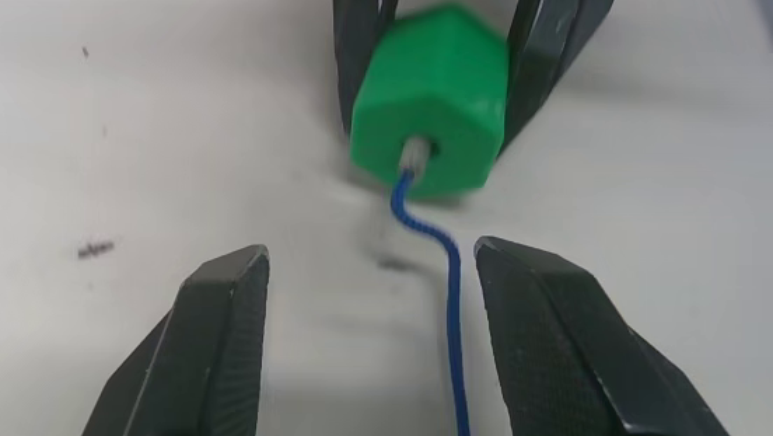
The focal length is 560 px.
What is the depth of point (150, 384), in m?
0.06
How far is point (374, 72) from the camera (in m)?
0.11
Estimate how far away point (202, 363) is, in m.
0.06
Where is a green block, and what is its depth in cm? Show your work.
Position in the image: (426, 124)
Endpoints: (366, 75), (503, 127)
Apparent size = √((503 − 366)² + (127 − 75)²) = 147 px
Physical size ≈ 2.9 cm
Distance = focal length × physical size / apparent size = 560 × 2.9 / 147 = 11.0 cm
